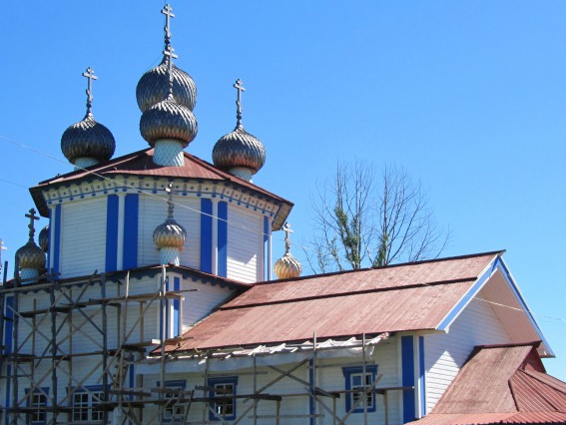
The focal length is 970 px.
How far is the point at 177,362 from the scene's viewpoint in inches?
862

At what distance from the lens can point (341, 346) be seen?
1958 centimetres

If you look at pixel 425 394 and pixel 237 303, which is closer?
pixel 425 394

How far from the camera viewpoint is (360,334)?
20.1 m

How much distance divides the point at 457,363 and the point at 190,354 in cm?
606

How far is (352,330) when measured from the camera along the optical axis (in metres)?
20.5

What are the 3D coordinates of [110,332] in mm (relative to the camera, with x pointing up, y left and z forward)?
(-2974, 4268, 24060)

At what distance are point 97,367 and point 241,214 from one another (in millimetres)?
5889

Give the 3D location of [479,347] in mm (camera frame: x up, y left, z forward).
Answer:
(-3178, -4623, 22747)

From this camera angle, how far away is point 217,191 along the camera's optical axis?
25869 mm

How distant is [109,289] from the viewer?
24462 millimetres

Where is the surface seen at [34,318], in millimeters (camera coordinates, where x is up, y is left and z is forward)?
(-2702, 6314, 24774)

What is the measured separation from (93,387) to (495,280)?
33.4 ft

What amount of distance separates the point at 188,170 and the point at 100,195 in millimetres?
2402

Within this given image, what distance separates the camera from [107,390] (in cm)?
2245

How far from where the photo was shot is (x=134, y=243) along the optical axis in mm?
24906

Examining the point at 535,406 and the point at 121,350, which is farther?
the point at 121,350

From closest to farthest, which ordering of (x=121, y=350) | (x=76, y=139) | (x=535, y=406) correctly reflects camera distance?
(x=535, y=406) → (x=121, y=350) → (x=76, y=139)

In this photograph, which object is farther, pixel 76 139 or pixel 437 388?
pixel 76 139

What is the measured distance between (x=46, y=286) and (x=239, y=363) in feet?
21.2

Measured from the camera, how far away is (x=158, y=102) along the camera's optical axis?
27.8 metres

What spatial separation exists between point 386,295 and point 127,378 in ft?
21.2

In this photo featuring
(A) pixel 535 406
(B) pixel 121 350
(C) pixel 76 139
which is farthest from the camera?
(C) pixel 76 139
